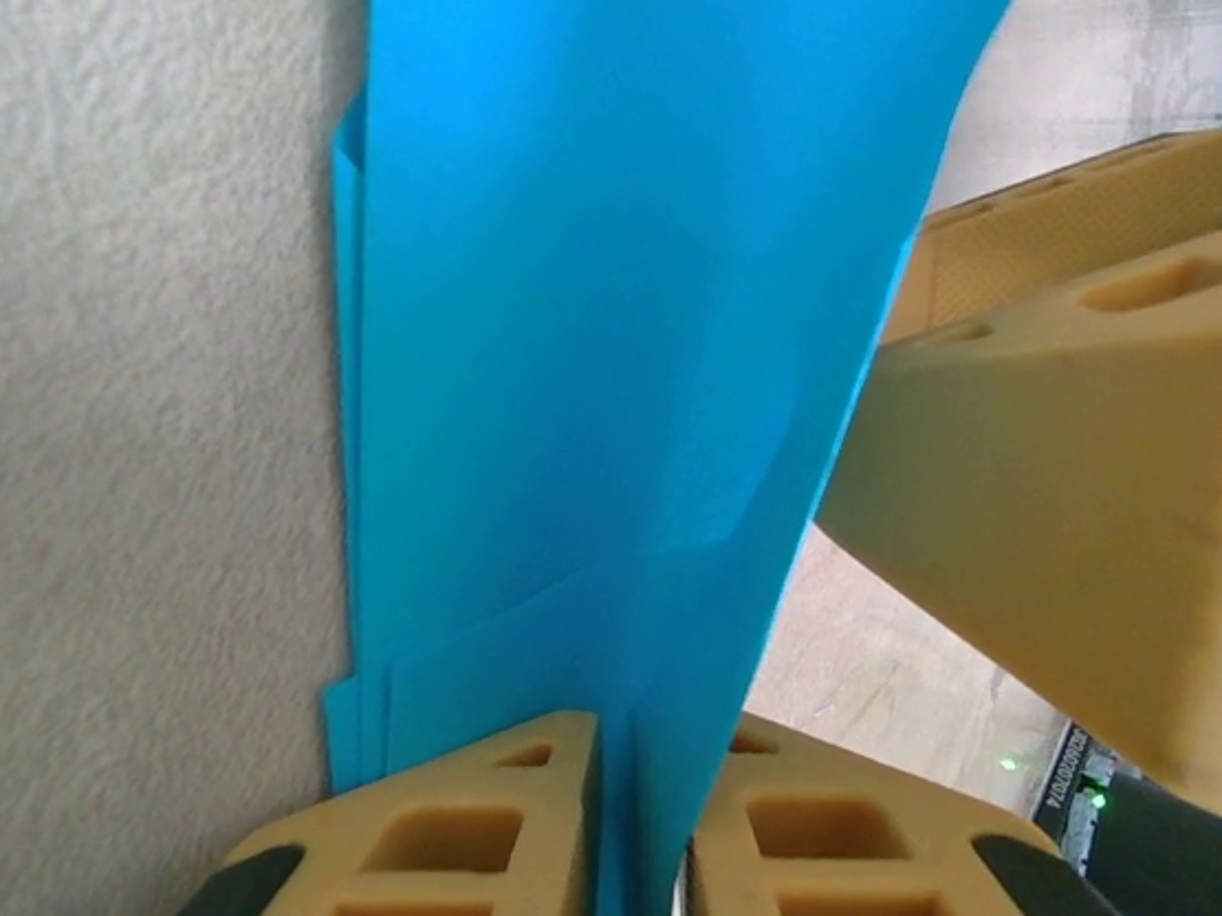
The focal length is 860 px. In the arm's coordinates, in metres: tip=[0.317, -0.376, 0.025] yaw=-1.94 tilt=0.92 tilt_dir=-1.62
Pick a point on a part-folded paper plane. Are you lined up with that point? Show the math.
Part-folded paper plane: at (608, 344)
Where the gripper would land, going straight down: (628, 739)
Gap right in the picture ≈ -0.003 m
Gap up in the picture ≈ 0.043 m
Picture right, in the arm's axes = (cos(yaw), sin(yaw)) = (cos(-1.94), sin(-1.94)) = (-0.361, -0.933)
Picture up, in the arm's axes = (-sin(yaw), cos(yaw)) = (0.933, -0.361)
Move = gap right * picture right + gap up * picture up = -0.003 * (-0.361, -0.933) + 0.043 * (0.933, -0.361) = (0.041, -0.013) m
New position = tip + move = (0.317, -0.376) + (0.041, -0.013) = (0.358, -0.389) m
Distance to move = sqrt(0.041^2 + (-0.013)^2) = 0.043 m
Lined up (within 0.02 m)? 0.043 >= 0.02, so no
